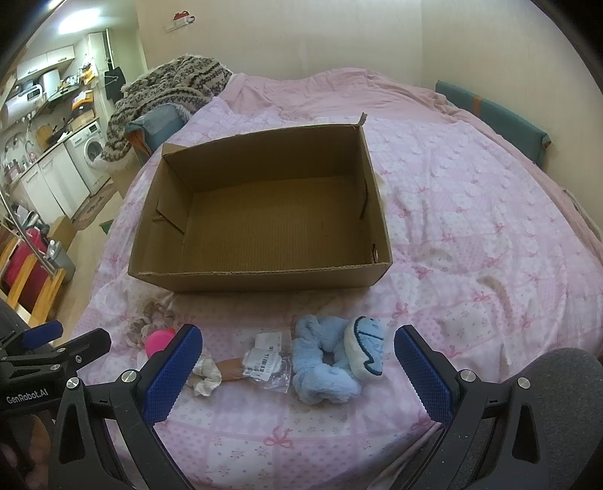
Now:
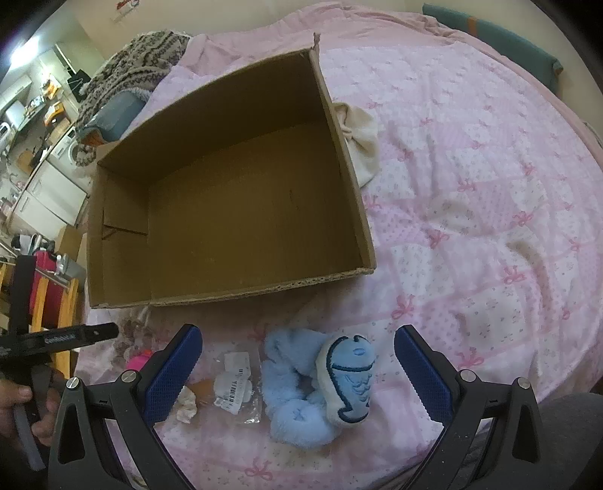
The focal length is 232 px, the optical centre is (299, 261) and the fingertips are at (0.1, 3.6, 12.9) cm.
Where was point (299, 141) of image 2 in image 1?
[332, 189]
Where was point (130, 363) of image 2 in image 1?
[147, 339]
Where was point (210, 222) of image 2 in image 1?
[251, 234]
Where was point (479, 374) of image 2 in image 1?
[471, 369]
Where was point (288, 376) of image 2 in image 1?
[316, 349]
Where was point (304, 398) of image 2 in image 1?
[330, 365]
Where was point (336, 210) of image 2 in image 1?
[354, 242]
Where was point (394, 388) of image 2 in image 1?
[396, 366]
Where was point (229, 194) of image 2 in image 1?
[271, 216]
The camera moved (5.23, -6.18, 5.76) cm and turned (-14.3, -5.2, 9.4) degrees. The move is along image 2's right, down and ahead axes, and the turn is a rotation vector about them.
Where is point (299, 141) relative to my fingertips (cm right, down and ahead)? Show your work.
In image 1: (332, 189)
Lens distortion: small
Without the rotation = (332, 189) rotated by (14.3, 5.2, -9.4) degrees = (340, 110)
Disparity in x = 340 - 299 = 41 px
Pixels from centre = 340 - 299 = 41 px
Depth = (focal length × move right - pixels from centre × move ahead) / disparity = (232 × 5.23 - 41 × 5.76) / 41 = (1213.36 - 236.16) / 41 = 977.2 / 41 = 23.8 cm
Right of the camera ≈ 0.0 cm
Down from the camera ≈ -13.6 cm
From the fingertips = (right, down, depth) - fingertips = (0.0, -13.6, 23.8) - (0.1, 3.6, 12.9) = (-0.1, -17.2, 10.9) cm
Is that point where the fingertips would close? no
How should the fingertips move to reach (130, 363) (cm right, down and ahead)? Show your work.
In image 1: (147, 339)
Lens distortion: too large to triangulate
Estimated depth ≈ 18.2 cm
Right of the camera ≈ -18.2 cm
Down from the camera ≈ 11.0 cm
From the fingertips = (right, down, depth) - fingertips = (-18.2, 11.0, 18.2) - (0.1, 3.6, 12.9) = (-18.3, 7.4, 5.3) cm
Is that point where the fingertips would close? no
